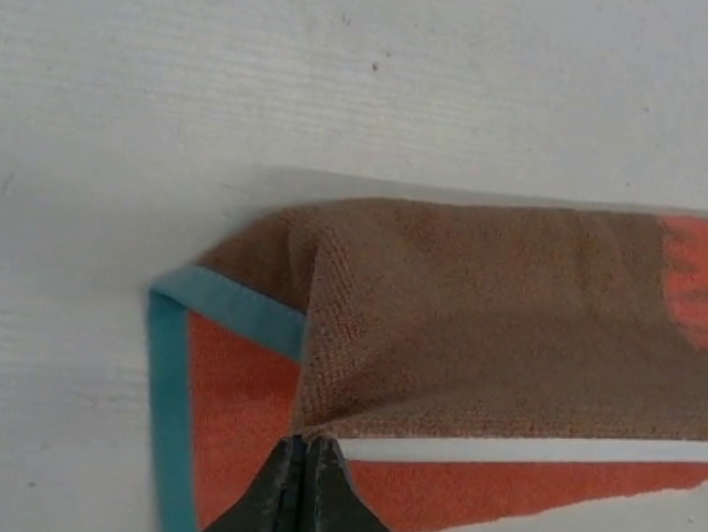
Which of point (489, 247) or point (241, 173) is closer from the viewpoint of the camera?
point (241, 173)

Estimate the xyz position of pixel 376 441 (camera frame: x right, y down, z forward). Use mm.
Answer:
(5, 40, 156)

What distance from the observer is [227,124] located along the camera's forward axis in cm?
23.4

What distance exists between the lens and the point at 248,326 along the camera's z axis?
0.236 metres

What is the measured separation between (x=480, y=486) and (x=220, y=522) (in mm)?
209

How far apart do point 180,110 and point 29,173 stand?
5.0cm

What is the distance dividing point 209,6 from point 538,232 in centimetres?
14.4

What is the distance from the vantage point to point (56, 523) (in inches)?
9.16

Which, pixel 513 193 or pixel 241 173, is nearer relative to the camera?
pixel 241 173

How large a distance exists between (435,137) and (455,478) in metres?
0.134

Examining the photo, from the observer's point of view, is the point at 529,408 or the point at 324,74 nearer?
the point at 529,408

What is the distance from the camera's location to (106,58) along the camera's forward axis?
0.717 feet

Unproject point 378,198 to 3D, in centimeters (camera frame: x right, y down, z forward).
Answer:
(0.9, -2.4, 25.5)

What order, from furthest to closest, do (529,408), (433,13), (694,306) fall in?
(694,306), (433,13), (529,408)

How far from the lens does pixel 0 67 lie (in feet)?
0.686

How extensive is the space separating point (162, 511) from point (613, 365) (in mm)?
174

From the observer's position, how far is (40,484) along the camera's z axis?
0.229 meters

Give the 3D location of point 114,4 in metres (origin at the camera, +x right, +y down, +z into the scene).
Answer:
(-0.072, -0.078, 0.217)

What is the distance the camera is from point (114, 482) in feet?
0.779

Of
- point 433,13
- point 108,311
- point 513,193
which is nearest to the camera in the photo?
point 108,311

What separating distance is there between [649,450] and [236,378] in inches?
5.33

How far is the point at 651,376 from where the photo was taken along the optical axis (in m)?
0.257

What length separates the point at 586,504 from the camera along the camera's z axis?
31.2 centimetres
